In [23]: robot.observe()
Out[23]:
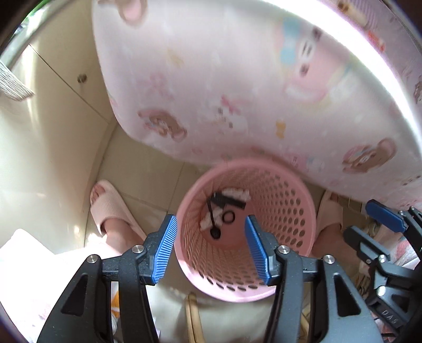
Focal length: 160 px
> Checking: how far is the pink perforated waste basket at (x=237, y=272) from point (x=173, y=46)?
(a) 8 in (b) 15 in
(b)
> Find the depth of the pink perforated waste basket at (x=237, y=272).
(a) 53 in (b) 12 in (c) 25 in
(b)
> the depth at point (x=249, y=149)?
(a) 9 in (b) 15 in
(a)
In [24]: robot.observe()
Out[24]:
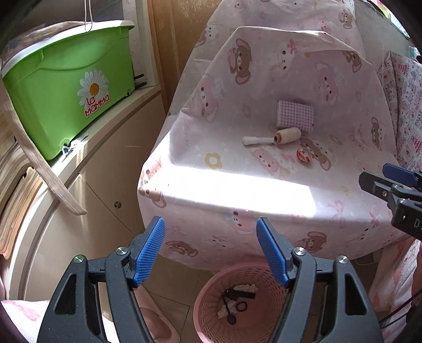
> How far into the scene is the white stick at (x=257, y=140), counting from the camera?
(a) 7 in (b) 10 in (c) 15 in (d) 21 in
(b)
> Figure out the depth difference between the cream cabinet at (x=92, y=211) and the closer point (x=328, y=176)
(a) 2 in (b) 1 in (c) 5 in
(c)
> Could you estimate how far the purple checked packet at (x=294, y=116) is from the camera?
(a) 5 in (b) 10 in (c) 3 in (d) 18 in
(b)
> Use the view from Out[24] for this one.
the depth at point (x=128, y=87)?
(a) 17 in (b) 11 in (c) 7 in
(a)
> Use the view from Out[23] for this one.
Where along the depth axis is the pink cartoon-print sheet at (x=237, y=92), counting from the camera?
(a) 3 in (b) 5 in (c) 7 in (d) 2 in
(b)
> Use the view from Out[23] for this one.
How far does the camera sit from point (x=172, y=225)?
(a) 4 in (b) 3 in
(a)
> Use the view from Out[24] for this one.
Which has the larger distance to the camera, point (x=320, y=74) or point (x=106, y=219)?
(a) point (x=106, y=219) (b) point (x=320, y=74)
(a)
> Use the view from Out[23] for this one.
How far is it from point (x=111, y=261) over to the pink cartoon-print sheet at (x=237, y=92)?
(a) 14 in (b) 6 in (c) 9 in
(b)
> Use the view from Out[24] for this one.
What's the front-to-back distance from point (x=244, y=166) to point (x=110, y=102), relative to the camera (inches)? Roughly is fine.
6 in.
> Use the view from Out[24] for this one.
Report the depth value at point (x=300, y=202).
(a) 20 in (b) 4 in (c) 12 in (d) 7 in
(d)
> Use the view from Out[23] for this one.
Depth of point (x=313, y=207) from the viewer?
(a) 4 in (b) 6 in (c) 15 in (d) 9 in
(d)
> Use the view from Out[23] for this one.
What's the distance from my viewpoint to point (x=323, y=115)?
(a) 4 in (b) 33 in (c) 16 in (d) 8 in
(a)
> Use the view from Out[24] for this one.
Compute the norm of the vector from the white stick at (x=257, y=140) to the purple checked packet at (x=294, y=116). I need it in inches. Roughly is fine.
4 in.
